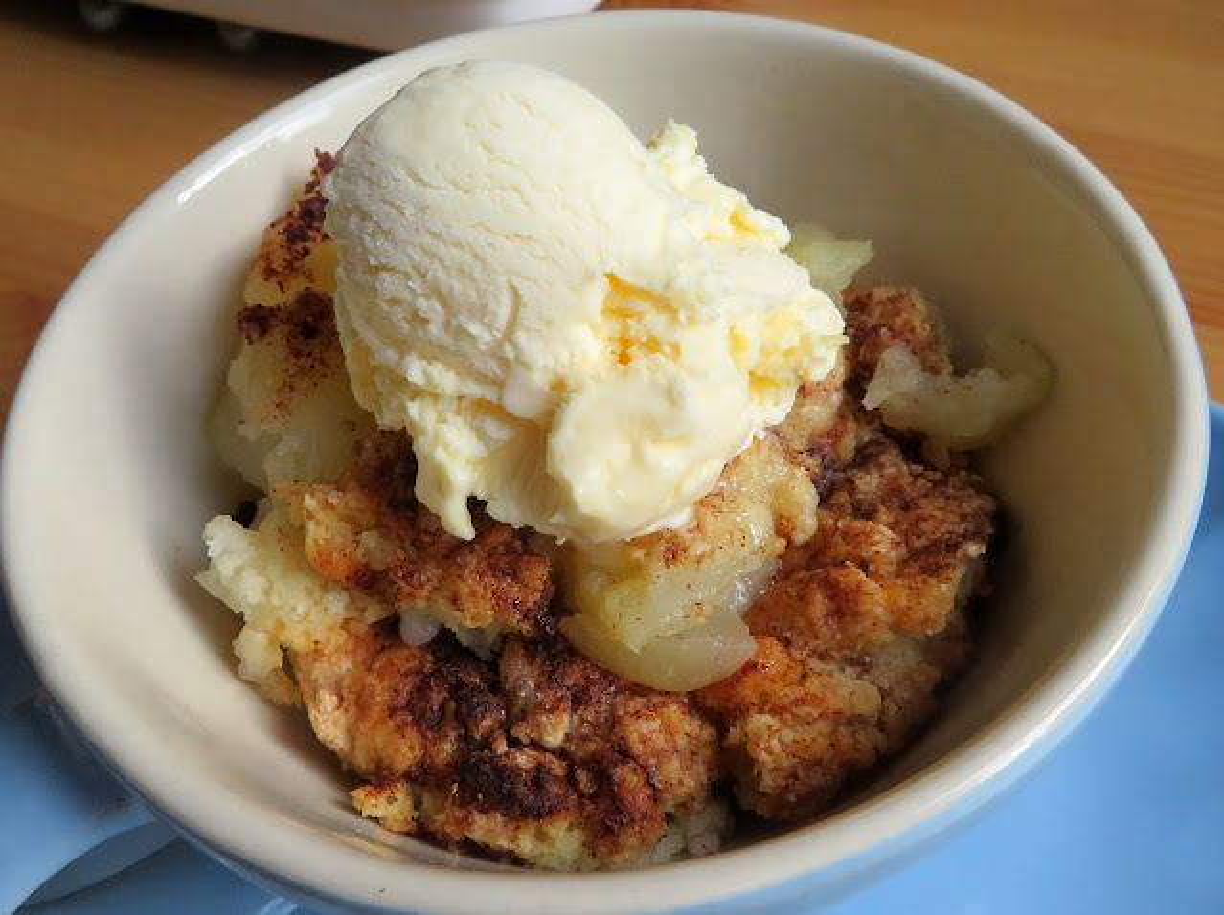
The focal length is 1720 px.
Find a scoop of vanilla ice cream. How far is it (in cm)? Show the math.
Position in the image: (560, 303)
Edge pixels: (349, 142), (744, 445)
Apparent size = sqrt((744 - 349)^2 + (445 - 142)^2) = 498 px
Physical size ≈ 5.5 cm
Distance = focal length * physical size / apparent size = 1720 * 5.5 / 498 = 19.0 cm
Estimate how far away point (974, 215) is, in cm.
23.2
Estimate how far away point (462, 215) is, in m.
0.189
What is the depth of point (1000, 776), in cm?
16.9
